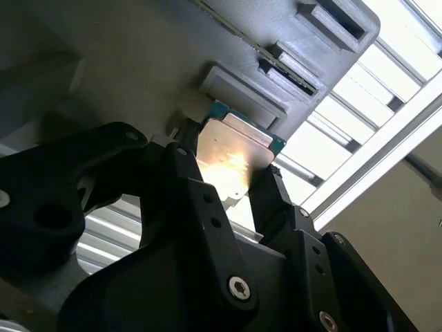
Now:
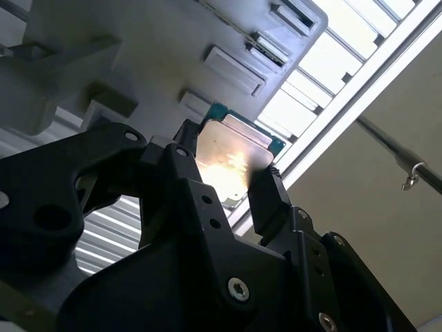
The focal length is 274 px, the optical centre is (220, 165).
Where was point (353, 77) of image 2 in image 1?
[405, 105]
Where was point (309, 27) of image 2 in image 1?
[358, 38]
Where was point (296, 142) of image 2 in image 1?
[323, 185]
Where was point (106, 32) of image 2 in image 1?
[57, 44]
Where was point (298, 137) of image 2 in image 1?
[324, 180]
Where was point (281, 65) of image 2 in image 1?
[311, 93]
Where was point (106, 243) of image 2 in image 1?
hidden
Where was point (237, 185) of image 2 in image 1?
moved
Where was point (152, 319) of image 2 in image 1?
on the gripper
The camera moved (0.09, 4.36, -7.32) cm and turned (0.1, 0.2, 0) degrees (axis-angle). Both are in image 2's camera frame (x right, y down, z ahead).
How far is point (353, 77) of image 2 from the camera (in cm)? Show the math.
In image 1: (405, 105)
Lens distortion: small
With the camera's turn undone = (405, 105) rotated by (-0.1, -0.2, 0) degrees = (404, 106)
Disparity in x = 404 - 353 = 51 px
Pixels from centre = 404 - 220 = 184 px
Depth = (focal length * move right - pixels from centre * move ahead) / disparity = (274 * 0.09 - 184 * (-7.32)) / 51 = (24.66 - (-1346.88)) / 51 = 1371.54 / 51 = 26.9 cm
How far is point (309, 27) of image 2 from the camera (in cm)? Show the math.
In image 1: (358, 38)
Lens distortion: small
With the camera's turn undone = (358, 38) rotated by (-0.1, -0.2, 0) degrees = (357, 39)
Disparity in x = 357 - 309 = 48 px
Pixels from centre = 357 - 220 = 137 px
Depth = (focal length * move right - pixels from centre * move ahead) / disparity = (274 * 0.09 - 137 * (-7.32)) / 48 = (24.66 - (-1002.84)) / 48 = 1027.5 / 48 = 21.4 cm
